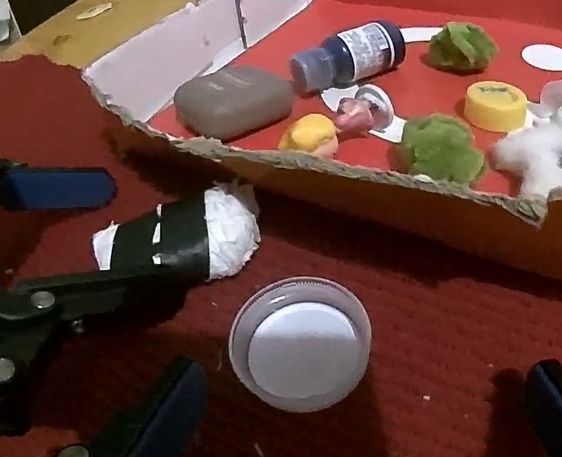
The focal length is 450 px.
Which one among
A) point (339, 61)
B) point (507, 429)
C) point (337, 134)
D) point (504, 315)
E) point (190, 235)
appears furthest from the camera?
point (339, 61)

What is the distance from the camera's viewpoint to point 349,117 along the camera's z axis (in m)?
0.174

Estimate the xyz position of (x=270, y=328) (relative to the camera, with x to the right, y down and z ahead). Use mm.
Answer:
(-4, 30, 134)

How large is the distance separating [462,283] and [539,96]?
0.129 meters

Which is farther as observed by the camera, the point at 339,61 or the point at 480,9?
the point at 480,9

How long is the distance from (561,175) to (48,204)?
207 millimetres

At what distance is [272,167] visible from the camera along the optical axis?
12.7cm

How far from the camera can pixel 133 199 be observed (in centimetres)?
20.0

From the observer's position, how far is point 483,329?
4.87 inches

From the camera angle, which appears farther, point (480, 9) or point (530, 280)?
point (480, 9)

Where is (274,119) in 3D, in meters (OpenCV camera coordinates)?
(-0.004, -0.049, 0.200)

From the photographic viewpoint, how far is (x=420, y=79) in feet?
0.720

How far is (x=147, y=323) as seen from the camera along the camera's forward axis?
15.2 cm

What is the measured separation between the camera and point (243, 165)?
0.460 feet

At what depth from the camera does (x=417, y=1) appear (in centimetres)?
27.3

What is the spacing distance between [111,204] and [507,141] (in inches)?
6.89

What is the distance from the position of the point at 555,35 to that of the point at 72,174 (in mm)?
286

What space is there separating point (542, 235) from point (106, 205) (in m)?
0.181

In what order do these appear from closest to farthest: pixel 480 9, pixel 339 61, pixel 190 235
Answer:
1. pixel 190 235
2. pixel 339 61
3. pixel 480 9

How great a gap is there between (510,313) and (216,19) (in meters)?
0.234

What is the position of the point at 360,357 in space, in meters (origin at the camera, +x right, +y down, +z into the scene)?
(0.021, 0.036, 0.118)

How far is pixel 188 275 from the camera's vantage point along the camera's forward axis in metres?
0.146

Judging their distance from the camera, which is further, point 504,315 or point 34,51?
point 34,51
